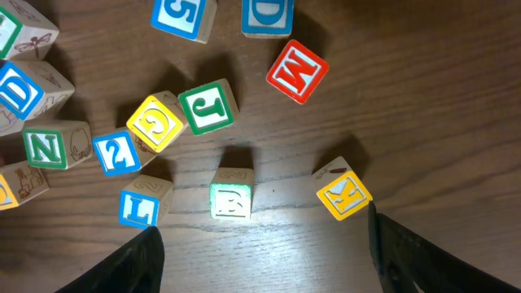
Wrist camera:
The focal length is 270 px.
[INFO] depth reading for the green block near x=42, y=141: 18.9 cm.
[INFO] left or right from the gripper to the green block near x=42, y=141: Left.
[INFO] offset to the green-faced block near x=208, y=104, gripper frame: Left by 3.3 cm, then up by 2.3 cm, then forward by 9.8 cm.
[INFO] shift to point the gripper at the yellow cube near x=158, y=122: Left by 6.9 cm, then up by 1.1 cm.
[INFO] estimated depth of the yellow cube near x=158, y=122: 18.0 cm.
